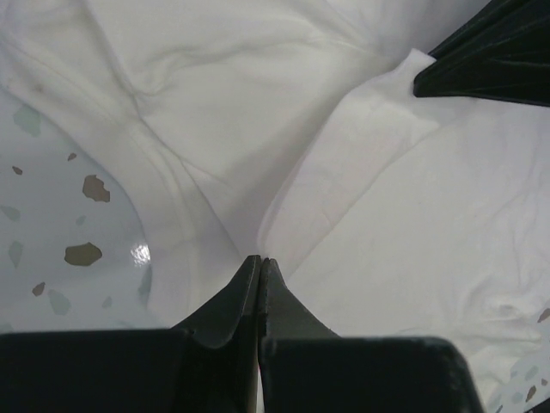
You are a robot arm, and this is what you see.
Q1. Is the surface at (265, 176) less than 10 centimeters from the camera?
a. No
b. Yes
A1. a

